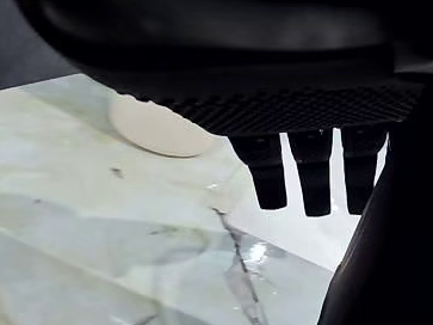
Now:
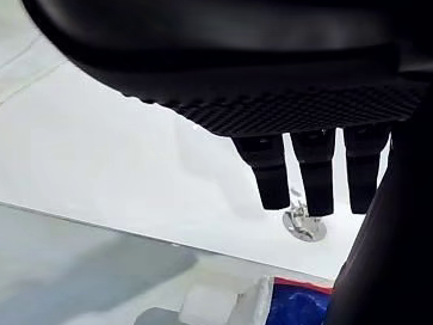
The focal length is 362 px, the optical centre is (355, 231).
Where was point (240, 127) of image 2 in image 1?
on the gripper
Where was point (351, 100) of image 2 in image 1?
on the gripper
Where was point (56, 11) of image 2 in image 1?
on the gripper
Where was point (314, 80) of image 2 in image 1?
on the gripper
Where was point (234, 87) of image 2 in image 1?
on the gripper
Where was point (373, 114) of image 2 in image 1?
on the gripper
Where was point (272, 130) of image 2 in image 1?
on the gripper
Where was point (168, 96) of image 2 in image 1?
on the gripper
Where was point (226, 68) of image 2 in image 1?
on the gripper
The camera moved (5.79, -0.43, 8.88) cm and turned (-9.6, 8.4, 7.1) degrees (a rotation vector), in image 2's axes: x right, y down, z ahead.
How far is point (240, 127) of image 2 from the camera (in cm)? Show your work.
In image 1: it moves with the camera, so can't triangulate
Estimated depth ~ 7.3 cm
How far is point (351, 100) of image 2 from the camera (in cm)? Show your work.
In image 1: it moves with the camera, so can't triangulate
Estimated depth ~ 6.2 cm
